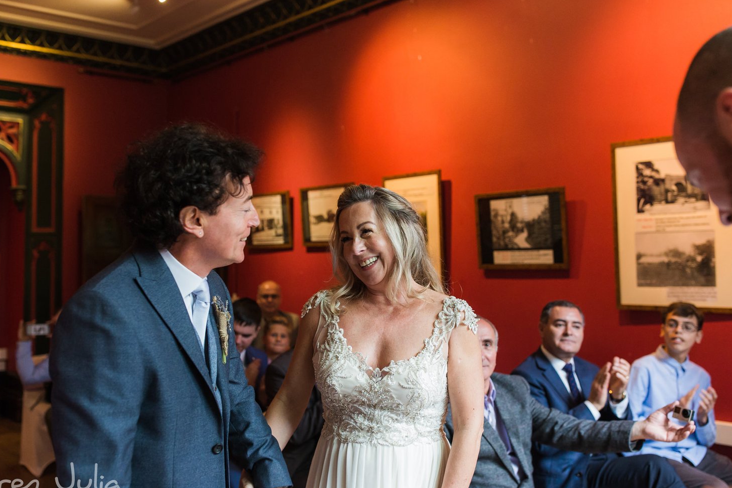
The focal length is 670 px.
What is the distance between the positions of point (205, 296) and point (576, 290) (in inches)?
127

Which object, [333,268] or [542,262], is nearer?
[333,268]

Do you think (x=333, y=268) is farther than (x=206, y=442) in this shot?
Yes

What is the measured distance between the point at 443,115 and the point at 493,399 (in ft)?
9.23

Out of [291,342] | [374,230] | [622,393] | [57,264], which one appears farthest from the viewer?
[57,264]

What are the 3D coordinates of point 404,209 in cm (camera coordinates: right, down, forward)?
(14, -13, 249)

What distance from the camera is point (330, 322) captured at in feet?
8.08

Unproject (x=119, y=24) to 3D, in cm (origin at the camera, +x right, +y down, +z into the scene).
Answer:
(-286, -254, 772)

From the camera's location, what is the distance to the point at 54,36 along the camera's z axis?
773 cm

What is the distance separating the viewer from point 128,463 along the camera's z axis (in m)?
1.64

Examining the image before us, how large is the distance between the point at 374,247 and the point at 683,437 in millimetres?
1523

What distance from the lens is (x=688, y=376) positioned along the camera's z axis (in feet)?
13.1

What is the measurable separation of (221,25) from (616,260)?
17.2ft

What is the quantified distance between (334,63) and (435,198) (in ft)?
6.35

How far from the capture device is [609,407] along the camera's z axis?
12.8 feet

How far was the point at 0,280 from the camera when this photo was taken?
8.48 m

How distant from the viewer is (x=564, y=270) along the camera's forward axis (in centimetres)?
463

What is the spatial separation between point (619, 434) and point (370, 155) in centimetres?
370

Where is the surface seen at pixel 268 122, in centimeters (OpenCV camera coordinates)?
(-105, -132, 725)

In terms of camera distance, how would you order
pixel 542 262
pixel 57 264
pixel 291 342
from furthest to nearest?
pixel 57 264 > pixel 291 342 > pixel 542 262

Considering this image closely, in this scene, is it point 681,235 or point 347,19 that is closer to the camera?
point 681,235

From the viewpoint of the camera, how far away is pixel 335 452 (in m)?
2.39

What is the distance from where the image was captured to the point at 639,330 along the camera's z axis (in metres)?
4.29
